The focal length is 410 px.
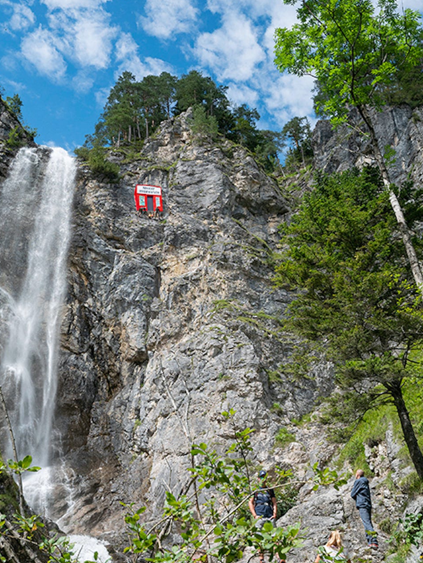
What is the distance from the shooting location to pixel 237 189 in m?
26.8

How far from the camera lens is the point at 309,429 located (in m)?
15.3

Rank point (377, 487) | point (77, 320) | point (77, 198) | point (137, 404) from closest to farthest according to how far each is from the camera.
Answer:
point (377, 487) → point (137, 404) → point (77, 320) → point (77, 198)

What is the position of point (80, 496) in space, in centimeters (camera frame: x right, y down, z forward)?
(-545, 898, 1654)

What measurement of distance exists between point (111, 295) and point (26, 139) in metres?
15.4

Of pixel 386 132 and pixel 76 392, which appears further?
pixel 386 132

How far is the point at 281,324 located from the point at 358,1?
46.1 ft

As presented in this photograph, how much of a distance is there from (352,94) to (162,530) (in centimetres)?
980

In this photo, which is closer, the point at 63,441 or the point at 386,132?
the point at 63,441

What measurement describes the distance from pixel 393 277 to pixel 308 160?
3652 centimetres

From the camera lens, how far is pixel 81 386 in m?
21.5

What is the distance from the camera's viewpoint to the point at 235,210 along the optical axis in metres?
26.1

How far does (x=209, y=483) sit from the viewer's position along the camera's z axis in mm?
2389

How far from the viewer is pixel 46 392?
20847 mm

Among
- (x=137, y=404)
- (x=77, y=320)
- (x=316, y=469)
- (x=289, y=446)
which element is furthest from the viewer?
(x=77, y=320)

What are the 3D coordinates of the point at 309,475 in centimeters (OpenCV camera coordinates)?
(307, 610, 1242)

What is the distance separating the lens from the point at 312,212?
12.2 meters

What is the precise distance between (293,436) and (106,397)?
35.6 ft

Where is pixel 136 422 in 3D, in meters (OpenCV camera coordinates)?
(-3.51, 6.63, 18.78)

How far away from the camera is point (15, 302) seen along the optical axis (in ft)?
76.5

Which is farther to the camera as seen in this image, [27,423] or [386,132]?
[386,132]

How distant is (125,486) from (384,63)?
17.0m

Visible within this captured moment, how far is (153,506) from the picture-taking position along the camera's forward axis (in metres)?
14.2
